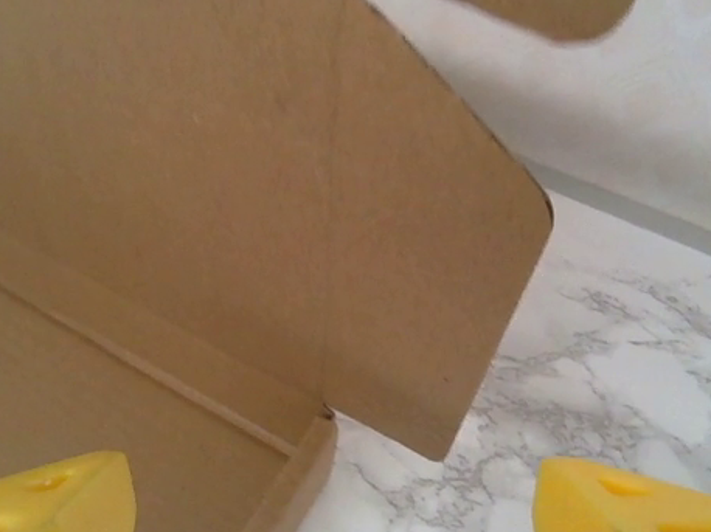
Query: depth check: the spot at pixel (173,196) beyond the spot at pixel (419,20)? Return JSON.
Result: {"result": false}
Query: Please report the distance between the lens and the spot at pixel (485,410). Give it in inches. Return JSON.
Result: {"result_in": 11.1}
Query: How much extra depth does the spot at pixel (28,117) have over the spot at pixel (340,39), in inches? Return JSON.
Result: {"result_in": 2.9}
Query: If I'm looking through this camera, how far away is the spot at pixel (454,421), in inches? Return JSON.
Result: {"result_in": 6.8}
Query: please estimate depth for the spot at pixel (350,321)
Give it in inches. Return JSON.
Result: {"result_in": 6.6}
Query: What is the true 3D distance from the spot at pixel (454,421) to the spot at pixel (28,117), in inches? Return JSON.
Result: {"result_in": 6.2}
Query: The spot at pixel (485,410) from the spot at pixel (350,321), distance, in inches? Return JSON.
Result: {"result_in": 5.5}
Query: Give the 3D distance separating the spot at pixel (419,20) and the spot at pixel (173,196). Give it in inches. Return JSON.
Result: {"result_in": 10.7}
